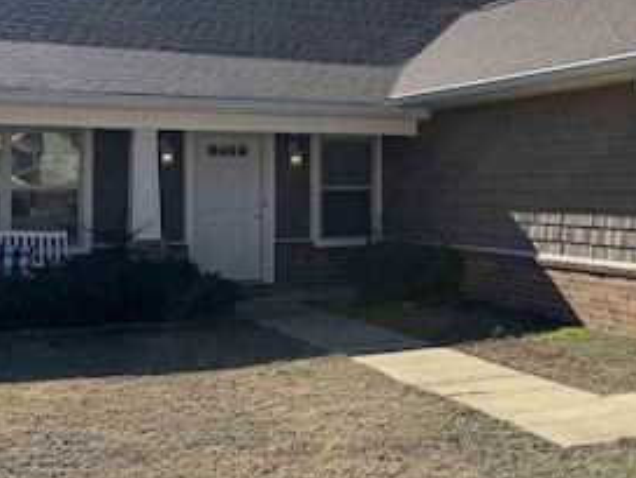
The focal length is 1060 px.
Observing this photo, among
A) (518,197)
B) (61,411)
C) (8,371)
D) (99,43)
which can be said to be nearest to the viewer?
(61,411)

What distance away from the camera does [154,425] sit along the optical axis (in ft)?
25.1

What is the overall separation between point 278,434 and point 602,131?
5.38 meters

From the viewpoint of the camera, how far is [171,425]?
763 centimetres

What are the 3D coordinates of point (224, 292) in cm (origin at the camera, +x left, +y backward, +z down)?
(106, -1273, 62)

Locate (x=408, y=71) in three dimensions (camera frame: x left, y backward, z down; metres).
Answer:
(-1.32, -15.29, -2.45)

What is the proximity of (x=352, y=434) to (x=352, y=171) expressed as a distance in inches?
355

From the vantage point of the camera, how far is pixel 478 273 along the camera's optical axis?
13.5 m

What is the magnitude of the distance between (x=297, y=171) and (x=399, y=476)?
31.7 ft

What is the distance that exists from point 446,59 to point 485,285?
3.42 meters

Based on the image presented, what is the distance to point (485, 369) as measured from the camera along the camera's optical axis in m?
9.53

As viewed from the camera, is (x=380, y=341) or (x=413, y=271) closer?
(x=380, y=341)

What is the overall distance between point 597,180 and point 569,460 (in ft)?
16.8

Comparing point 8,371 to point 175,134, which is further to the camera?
point 175,134

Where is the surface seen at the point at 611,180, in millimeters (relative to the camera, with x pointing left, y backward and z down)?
(-3030, -10634, -595)

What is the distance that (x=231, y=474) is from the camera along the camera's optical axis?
20.7 feet

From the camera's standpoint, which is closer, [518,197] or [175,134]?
[518,197]

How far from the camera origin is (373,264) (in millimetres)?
14516

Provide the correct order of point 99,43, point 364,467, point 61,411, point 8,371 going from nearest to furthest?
1. point 364,467
2. point 61,411
3. point 8,371
4. point 99,43

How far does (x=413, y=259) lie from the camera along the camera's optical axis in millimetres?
13860

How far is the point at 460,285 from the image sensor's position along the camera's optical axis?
1379cm

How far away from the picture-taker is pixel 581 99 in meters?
11.2

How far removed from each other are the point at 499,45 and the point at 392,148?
2862 mm
